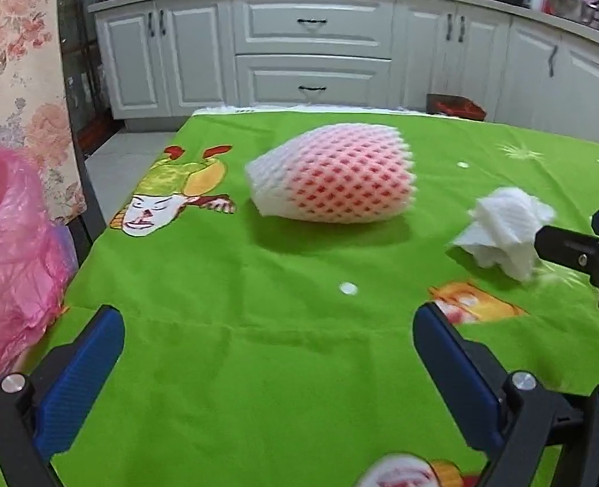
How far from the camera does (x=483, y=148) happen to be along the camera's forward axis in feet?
1.165

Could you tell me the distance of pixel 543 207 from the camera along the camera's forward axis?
21.3 centimetres

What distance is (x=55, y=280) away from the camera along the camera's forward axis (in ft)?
0.645

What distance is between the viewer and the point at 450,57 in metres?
1.371

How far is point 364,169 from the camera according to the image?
226 mm

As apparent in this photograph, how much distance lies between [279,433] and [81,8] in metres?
2.285

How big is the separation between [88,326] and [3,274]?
9.8cm

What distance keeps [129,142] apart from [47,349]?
1.858m

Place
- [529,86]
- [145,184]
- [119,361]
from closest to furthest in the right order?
[119,361] < [145,184] < [529,86]

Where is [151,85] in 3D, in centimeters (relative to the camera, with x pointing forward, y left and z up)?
(159.0, 76.5, 81.8)

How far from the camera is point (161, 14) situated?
1.332 meters

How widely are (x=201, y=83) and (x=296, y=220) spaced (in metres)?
1.598

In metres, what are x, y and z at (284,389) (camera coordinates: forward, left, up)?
(0.164, 0.006, -0.072)

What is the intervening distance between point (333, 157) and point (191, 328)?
138mm

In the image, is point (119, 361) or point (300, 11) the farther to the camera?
point (300, 11)

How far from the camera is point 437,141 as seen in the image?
0.363 meters

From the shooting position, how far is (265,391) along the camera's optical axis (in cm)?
16.3

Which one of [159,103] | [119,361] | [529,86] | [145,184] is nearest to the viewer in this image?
[119,361]

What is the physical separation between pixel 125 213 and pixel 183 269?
0.290 ft

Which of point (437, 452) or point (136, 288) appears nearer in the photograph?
point (437, 452)

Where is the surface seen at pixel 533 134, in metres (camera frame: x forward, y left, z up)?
(0.397, -0.330, 0.141)

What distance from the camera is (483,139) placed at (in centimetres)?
37.2

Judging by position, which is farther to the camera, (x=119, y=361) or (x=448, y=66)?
(x=448, y=66)
